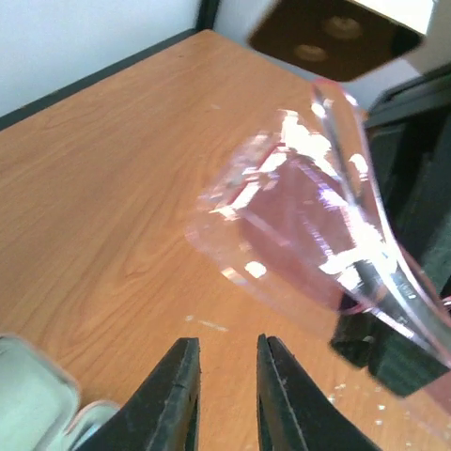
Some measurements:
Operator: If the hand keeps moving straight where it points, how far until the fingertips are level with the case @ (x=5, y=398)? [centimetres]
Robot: 7.1 cm.
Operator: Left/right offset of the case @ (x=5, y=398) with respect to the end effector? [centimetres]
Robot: 12.4 cm to the left.
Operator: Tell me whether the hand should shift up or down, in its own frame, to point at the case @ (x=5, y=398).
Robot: Down.
